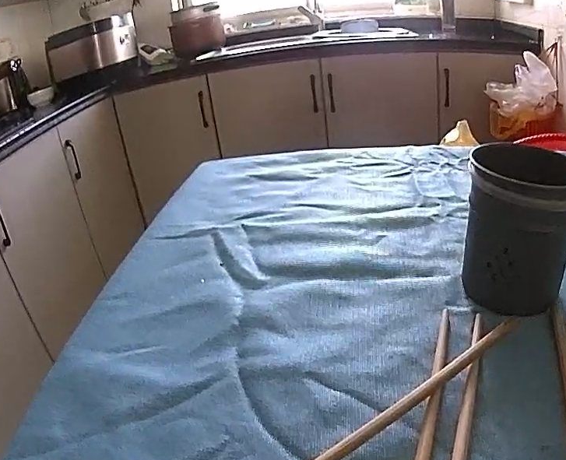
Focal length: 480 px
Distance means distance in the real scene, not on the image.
the spot at pixel (511, 100) → the spot at pixel (112, 270) length: 1.4 metres
the spot at pixel (133, 331) → the spot at pixel (449, 395) length: 0.2 metres
the spot at pixel (58, 244) → the spot at pixel (219, 93) length: 0.7 metres
nearest to cam (the spot at pixel (449, 395)|the spot at pixel (511, 100)): The spot at pixel (449, 395)
camera depth of the spot at pixel (54, 207): 1.3 metres
the spot at pixel (133, 331) z-depth: 0.3 metres
